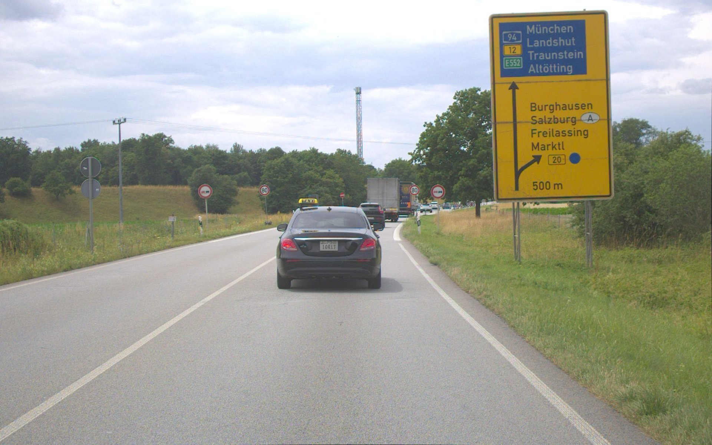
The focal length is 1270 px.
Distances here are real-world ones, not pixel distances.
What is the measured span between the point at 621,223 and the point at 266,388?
30951mm

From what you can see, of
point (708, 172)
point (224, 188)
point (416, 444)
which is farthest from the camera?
point (224, 188)

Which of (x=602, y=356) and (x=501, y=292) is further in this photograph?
(x=501, y=292)

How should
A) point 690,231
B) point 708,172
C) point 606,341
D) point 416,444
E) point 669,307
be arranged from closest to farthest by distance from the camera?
point 416,444 < point 606,341 < point 669,307 < point 708,172 < point 690,231

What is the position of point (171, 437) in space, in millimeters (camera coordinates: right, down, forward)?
(-1192, 1433, 8339)

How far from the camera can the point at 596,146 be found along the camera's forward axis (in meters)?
32.0

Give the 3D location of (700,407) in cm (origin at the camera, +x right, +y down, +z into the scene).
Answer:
(242, 131, 888)

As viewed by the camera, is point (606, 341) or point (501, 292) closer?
point (606, 341)

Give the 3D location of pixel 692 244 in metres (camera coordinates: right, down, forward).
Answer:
(9.78, 0.76, 36.72)

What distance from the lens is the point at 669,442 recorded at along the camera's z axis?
8.08 meters

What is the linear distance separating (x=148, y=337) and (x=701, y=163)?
24383 millimetres

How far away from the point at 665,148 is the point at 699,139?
1.08 metres

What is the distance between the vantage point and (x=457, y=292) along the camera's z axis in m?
22.0

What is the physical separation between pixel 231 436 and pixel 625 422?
2.82 meters

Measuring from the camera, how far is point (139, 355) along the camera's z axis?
12.8 meters

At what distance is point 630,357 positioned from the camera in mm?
11919

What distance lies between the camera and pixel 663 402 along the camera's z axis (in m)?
8.65

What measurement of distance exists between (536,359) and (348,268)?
8.42 m

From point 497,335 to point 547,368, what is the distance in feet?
9.57

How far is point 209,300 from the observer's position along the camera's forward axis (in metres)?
19.8

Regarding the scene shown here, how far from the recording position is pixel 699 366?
11.4 metres

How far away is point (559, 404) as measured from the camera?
9767 millimetres

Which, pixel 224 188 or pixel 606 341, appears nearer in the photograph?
pixel 606 341
